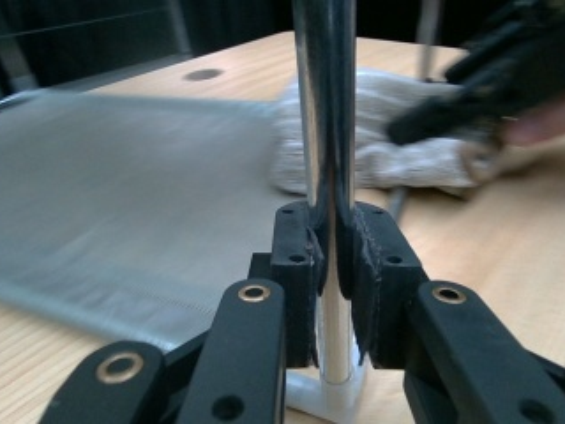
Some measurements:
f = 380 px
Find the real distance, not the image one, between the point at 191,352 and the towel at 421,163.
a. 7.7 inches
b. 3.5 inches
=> a
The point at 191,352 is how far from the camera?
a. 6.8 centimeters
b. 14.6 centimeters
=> a
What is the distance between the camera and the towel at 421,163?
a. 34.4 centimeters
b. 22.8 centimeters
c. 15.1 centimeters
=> b
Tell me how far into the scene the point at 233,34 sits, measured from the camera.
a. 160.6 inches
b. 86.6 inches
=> b
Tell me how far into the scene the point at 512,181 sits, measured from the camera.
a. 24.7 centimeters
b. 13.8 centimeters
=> a
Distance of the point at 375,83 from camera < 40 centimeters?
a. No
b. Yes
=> b
